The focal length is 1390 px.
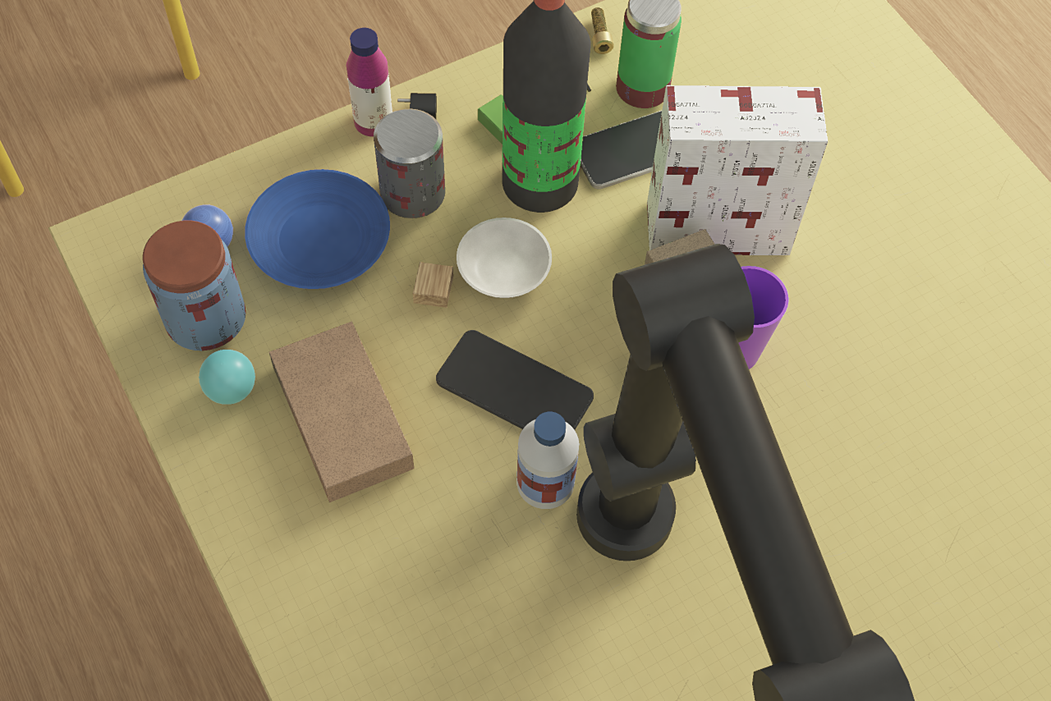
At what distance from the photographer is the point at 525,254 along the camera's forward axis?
154.6cm

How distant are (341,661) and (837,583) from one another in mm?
489

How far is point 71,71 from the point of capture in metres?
2.539

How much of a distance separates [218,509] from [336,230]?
349mm

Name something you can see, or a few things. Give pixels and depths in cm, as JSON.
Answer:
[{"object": "plug", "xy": [422, 103], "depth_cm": 162.6}, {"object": "block", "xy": [433, 285], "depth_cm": 150.4}]

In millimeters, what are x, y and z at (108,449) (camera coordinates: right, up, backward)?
(-649, -154, -2170)

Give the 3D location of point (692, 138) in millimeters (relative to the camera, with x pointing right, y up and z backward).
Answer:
(165, 210, -1377)

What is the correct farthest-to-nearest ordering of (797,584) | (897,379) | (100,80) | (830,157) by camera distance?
(100,80)
(830,157)
(897,379)
(797,584)

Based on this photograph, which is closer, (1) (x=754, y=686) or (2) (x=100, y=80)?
(1) (x=754, y=686)

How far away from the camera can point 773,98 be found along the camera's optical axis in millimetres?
1404

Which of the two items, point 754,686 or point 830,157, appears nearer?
point 754,686

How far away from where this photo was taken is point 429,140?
58.63 inches

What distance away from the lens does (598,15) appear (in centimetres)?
170.1

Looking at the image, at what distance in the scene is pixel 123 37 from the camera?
2.581 meters

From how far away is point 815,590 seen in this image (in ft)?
2.971

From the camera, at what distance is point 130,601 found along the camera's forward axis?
6.727ft

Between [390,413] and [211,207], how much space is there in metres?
0.317

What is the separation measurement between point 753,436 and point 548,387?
53.1 centimetres
